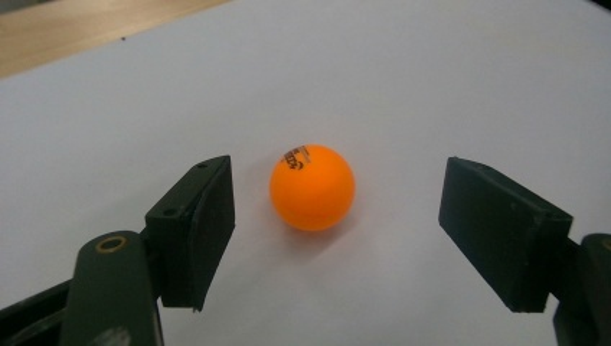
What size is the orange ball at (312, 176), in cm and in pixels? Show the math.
Real size ≈ 3.9 cm
Endpoints: (312, 144), (312, 231)
Size in the image = 231 - 144 = 87 px
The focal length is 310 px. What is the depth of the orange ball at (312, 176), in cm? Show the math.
Depth = focal length · real size / size in the image = 310 · 3.9 / 87 = 13.9 cm
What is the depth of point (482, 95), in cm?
22.3
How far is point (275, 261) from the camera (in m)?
0.15
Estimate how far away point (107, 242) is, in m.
0.07
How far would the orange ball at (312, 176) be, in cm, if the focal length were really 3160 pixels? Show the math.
Depth = focal length · real size / size in the image = 3160 · 3.9 / 87 = 141.7 cm
